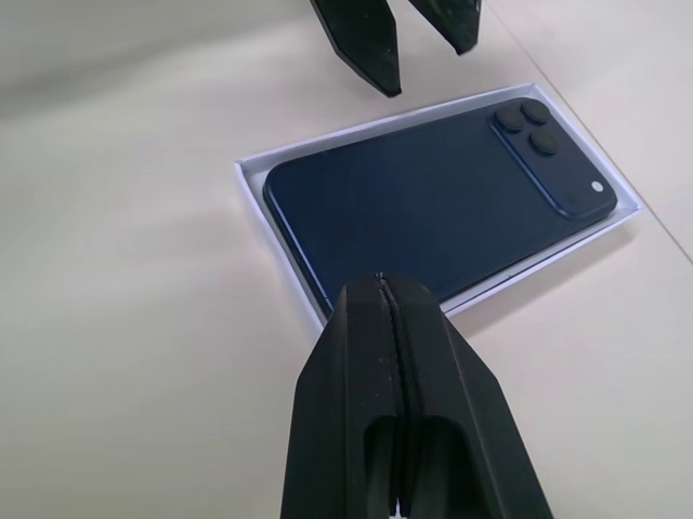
The vector from the surface at (x=457, y=245) to the surface at (x=544, y=306) has a length of 0.043 m.
The surface at (x=544, y=306) sits 0.173 m from the camera.
Out of the surface at (x=556, y=94) and the surface at (x=295, y=417), the one further from the camera is the surface at (x=556, y=94).
